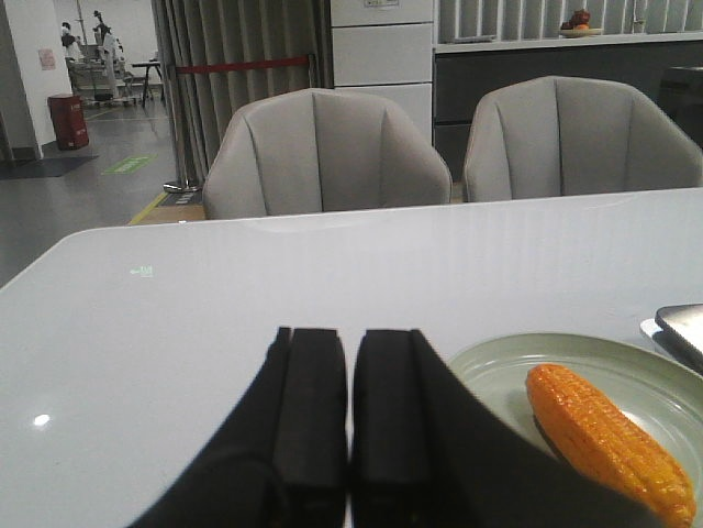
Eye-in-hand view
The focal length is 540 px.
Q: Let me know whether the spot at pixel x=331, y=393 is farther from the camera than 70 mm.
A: Yes.
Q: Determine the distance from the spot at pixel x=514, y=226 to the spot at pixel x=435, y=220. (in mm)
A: Approx. 114 mm.
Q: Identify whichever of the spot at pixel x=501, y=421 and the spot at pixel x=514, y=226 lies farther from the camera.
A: The spot at pixel x=514, y=226.
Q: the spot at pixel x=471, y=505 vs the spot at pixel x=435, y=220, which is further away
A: The spot at pixel x=435, y=220.
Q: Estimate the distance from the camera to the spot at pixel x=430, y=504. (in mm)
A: Approx. 75 mm.
